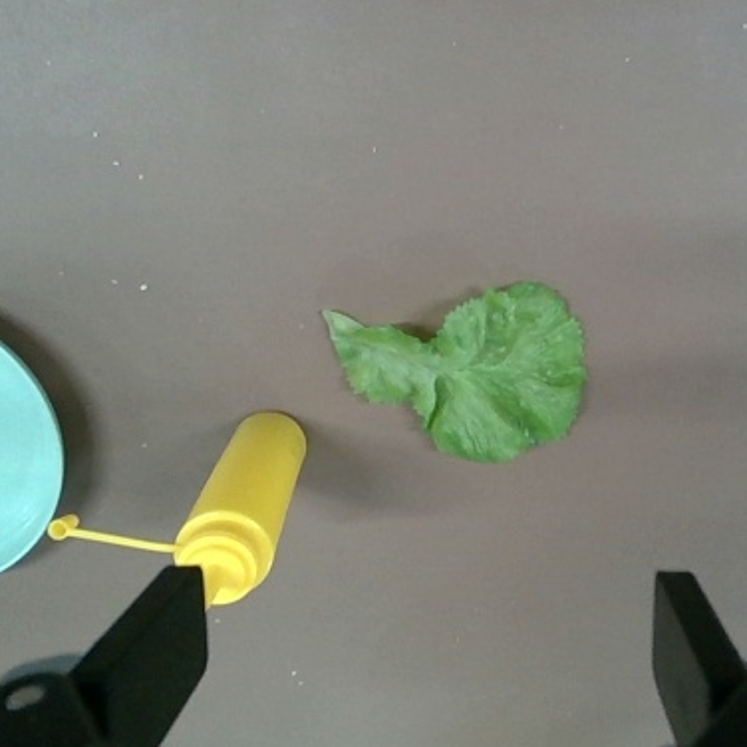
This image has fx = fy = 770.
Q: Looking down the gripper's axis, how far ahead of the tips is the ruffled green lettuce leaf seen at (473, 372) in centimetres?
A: 32.2cm
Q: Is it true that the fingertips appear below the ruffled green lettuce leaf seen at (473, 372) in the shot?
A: yes
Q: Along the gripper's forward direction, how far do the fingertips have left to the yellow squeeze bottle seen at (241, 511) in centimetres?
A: 21.5cm
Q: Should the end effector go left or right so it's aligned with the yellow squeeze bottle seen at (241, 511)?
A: left
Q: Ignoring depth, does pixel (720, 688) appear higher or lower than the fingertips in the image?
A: lower
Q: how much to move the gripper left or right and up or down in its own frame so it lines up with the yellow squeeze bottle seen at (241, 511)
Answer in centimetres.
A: 11.1cm to the left, 6.7cm down
